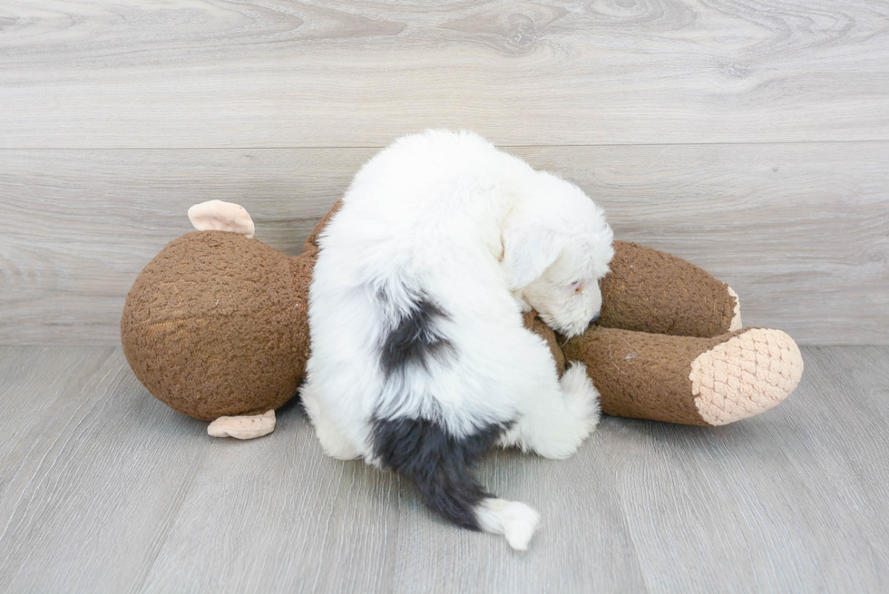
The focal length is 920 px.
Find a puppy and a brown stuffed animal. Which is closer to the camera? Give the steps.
Puppy: pixel (454, 319), depth ≈ 74.0 cm
Brown stuffed animal: pixel (262, 331), depth ≈ 82.9 cm
Depths: 74.0 < 82.9
Closer: puppy
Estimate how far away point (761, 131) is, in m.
0.928
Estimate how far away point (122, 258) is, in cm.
99.6
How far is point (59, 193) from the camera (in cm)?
96.6
